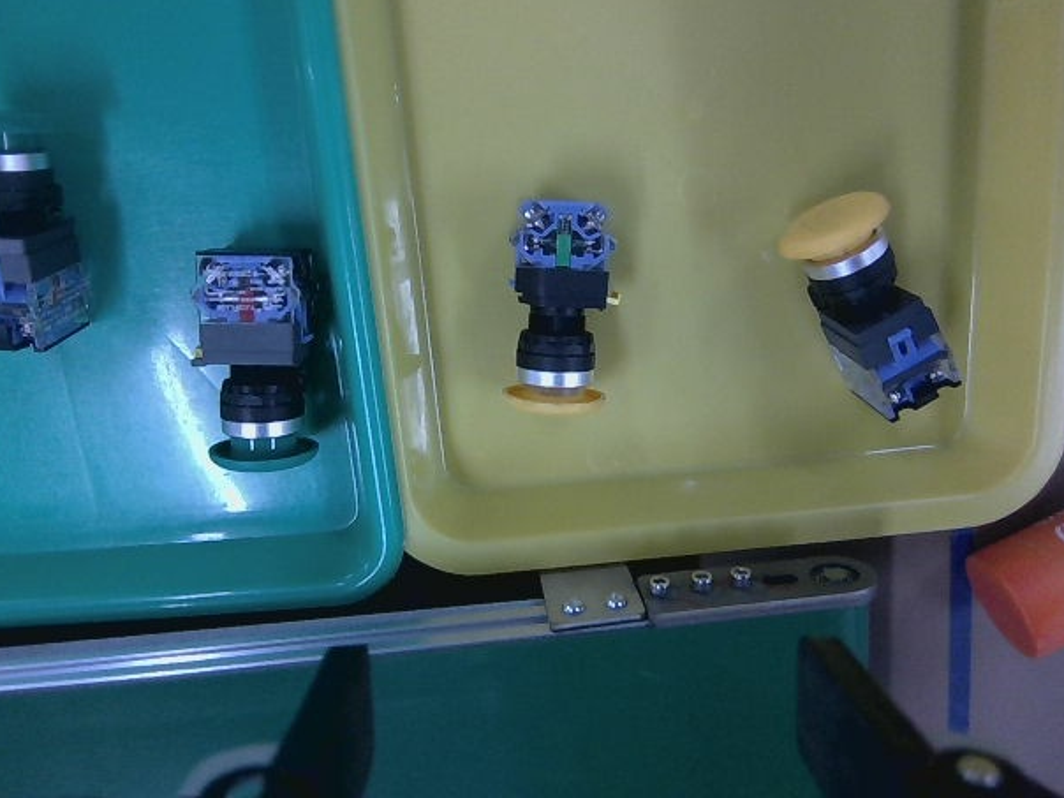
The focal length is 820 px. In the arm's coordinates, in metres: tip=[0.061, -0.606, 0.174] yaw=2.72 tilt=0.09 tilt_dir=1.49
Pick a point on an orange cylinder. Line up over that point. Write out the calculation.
Orange cylinder: pixel (1022, 576)
Going straight down, the gripper lands at: (537, 438)
Gap right in the image ≈ 0.188 m
Gap up in the image ≈ -0.056 m
Image right, in the arm's axes = (cos(yaw), sin(yaw)) = (cos(2.72), sin(2.72)) = (-0.912, 0.409)
Image up, in the arm's axes = (-sin(yaw), cos(yaw)) = (-0.409, -0.912)
Move = gap right · image right + gap up · image up = 0.188 · (-0.912, 0.409) + (-0.056) · (-0.409, -0.912) = (-0.149, 0.128) m
Goal = tip + move = (0.061, -0.606) + (-0.149, 0.128) = (-0.088, -0.478) m
Length of the move = √((-0.149)² + 0.128²) = 0.196 m
Lined up to begin with (within 0.02 m)? 0.196 ≥ 0.02, so no
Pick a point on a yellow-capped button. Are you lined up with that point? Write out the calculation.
Yellow-capped button: pixel (835, 229)
Going straight down, the gripper lands at: (537, 438)
Gap right in the image ≈ 0.097 m
Gap up in the image ≈ 0.081 m
Image right, in the arm's axes = (cos(yaw), sin(yaw)) = (cos(2.72), sin(2.72)) = (-0.912, 0.409)
Image up, in the arm's axes = (-sin(yaw), cos(yaw)) = (-0.409, -0.912)
Move = gap right · image right + gap up · image up = 0.097 · (-0.912, 0.409) + 0.081 · (-0.409, -0.912) = (-0.122, -0.034) m
Goal = tip + move = (0.061, -0.606) + (-0.122, -0.034) = (-0.061, -0.640) m
Length of the move = √((-0.122)² + (-0.034)²) = 0.127 m
Lined up (within 0.02 m)? 0.127 ≥ 0.02, so no
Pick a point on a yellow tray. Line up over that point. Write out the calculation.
Yellow tray: pixel (705, 94)
Going straight down, the gripper lands at: (537, 438)
Gap right in the image ≈ 0.062 m
Gap up in the image ≈ 0.130 m
Image right, in the arm's axes = (cos(yaw), sin(yaw)) = (cos(2.72), sin(2.72)) = (-0.912, 0.409)
Image up, in the arm's axes = (-sin(yaw), cos(yaw)) = (-0.409, -0.912)
Move = gap right · image right + gap up · image up = 0.062 · (-0.912, 0.409) + 0.130 · (-0.409, -0.912) = (-0.110, -0.093) m
Goal = tip + move = (0.061, -0.606) + (-0.110, -0.093) = (-0.049, -0.699) m
Length of the move = √((-0.110)² + (-0.093)²) = 0.144 m
Lined up to begin with (within 0.02 m)? 0.144 ≥ 0.02, so no
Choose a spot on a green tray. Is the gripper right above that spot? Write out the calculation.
Green tray: pixel (182, 76)
Going straight down, the gripper lands at: (537, 438)
Gap right in the image ≈ -0.123 m
Gap up in the image ≈ 0.139 m
Image right, in the arm's axes = (cos(yaw), sin(yaw)) = (cos(2.72), sin(2.72)) = (-0.912, 0.409)
Image up, in the arm's axes = (-sin(yaw), cos(yaw)) = (-0.409, -0.912)
Move = gap right · image right + gap up · image up = -0.123 · (-0.912, 0.409) + 0.139 · (-0.409, -0.912) = (0.055, -0.177) m
Goal = tip + move = (0.061, -0.606) + (0.055, -0.177) = (0.116, -0.783) m
Length of the move = √(0.055² + (-0.177)²) = 0.185 m
Lined up (within 0.02 m)? 0.185 ≥ 0.02, so no
